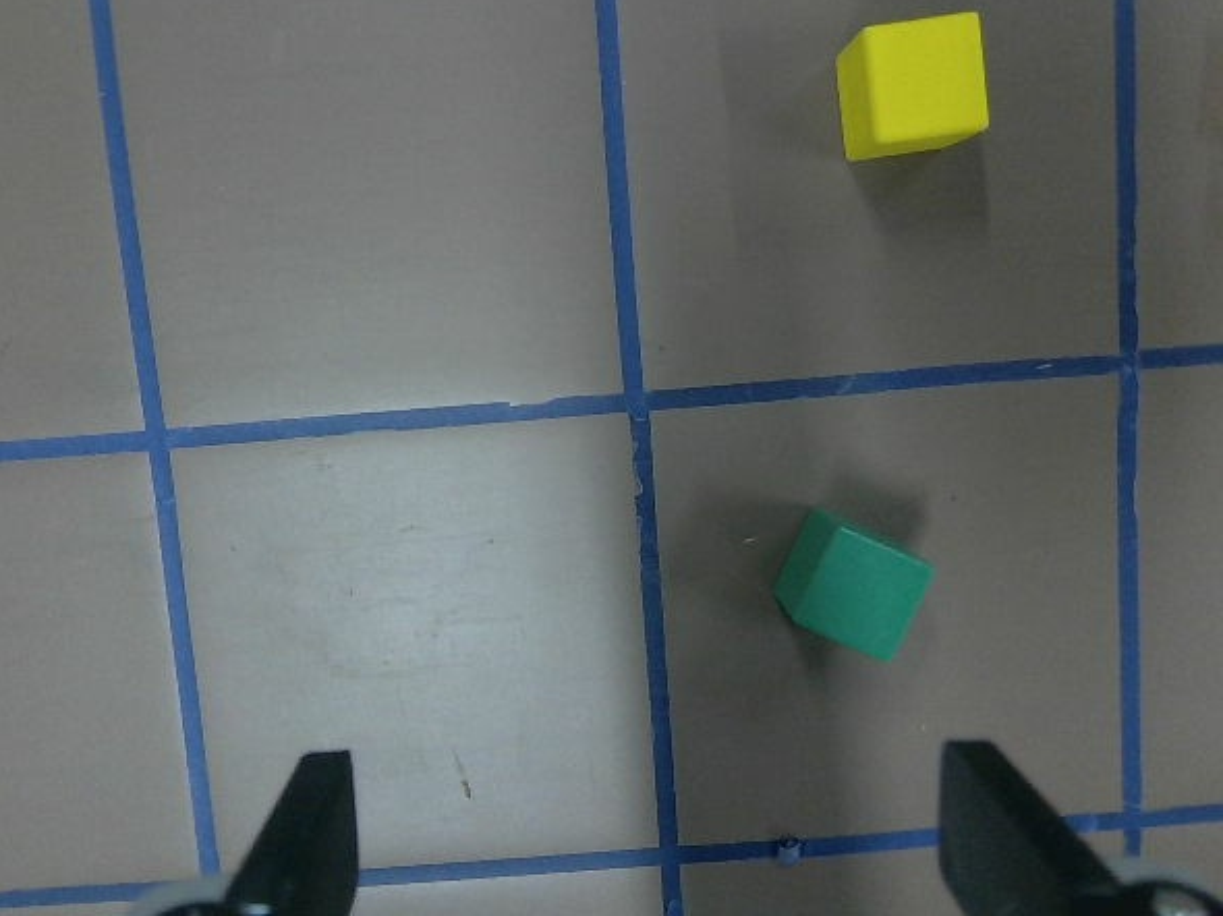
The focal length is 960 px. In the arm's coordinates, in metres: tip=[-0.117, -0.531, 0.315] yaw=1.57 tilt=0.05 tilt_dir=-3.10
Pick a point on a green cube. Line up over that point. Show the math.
Green cube: at (846, 583)
Going straight down, the gripper lands at: (596, 494)
Offset right in the image ≈ 0.111 m
Offset up in the image ≈ -0.035 m
Image right, in the arm's axes = (cos(yaw), sin(yaw)) = (cos(1.57), sin(1.57)) = (0.001, 1.000)
Image up, in the arm's axes = (-sin(yaw), cos(yaw)) = (-1.000, 0.001)
Move = offset right × image right + offset up × image up = 0.111 × (0.001, 1.000) + (-0.035) × (-1.000, 0.001) = (0.035, 0.111) m
Goal = tip + move = (-0.117, -0.531) + (0.035, 0.111) = (-0.082, -0.420) m
Distance to move = √(0.035² + 0.111²) = 0.116 m
Lined up to begin with (within 0.02 m)? 0.116 ≥ 0.02, so no
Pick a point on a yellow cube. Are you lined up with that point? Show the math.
Yellow cube: at (913, 86)
Going straight down, the gripper lands at: (596, 494)
Offset right in the image ≈ 0.137 m
Offset up in the image ≈ 0.183 m
Image right, in the arm's axes = (cos(yaw), sin(yaw)) = (cos(1.57), sin(1.57)) = (0.001, 1.000)
Image up, in the arm's axes = (-sin(yaw), cos(yaw)) = (-1.000, 0.001)
Move = offset right × image right + offset up × image up = 0.137 × (0.001, 1.000) + 0.183 × (-1.000, 0.001) = (-0.183, 0.137) m
Goal = tip + move = (-0.117, -0.531) + (-0.183, 0.137) = (-0.300, -0.394) m
Distance to move = √((-0.183)² + 0.137²) = 0.229 m
Lined up (within 0.02 m)? 0.229 ≥ 0.02, so no
